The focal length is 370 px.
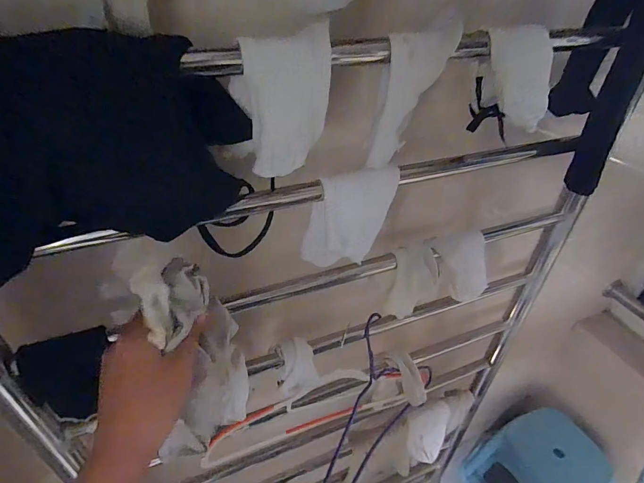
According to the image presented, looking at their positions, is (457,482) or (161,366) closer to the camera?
(161,366)

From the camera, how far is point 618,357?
1048 millimetres

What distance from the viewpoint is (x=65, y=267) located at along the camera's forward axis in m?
0.44

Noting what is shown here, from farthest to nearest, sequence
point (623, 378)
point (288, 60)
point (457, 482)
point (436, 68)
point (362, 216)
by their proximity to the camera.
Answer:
point (457, 482)
point (623, 378)
point (362, 216)
point (436, 68)
point (288, 60)

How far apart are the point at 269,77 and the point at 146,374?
25.1cm

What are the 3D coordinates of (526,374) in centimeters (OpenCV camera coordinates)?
(71.5, 46.4, 131.0)

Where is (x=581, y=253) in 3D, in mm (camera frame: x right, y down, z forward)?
(772, 37, 1114)

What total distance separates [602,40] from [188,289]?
0.53 m

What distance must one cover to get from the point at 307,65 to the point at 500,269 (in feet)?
1.96

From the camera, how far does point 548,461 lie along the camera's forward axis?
1.07 meters

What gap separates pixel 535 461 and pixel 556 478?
0.06 m

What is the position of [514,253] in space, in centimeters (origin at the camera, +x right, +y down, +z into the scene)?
(35.5, 2.1, 69.2)

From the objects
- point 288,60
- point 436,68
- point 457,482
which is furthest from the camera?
point 457,482

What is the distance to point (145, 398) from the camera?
11.34 inches

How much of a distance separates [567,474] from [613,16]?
1.16 metres

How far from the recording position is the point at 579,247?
110.7 centimetres

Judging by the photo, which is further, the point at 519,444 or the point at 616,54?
the point at 519,444

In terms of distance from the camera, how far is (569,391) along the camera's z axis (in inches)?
46.68

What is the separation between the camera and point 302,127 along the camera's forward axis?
1.015ft

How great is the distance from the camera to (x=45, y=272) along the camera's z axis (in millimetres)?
427

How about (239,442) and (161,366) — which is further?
(239,442)

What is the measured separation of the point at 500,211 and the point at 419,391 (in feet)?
1.16

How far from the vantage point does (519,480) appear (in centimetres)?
107.7
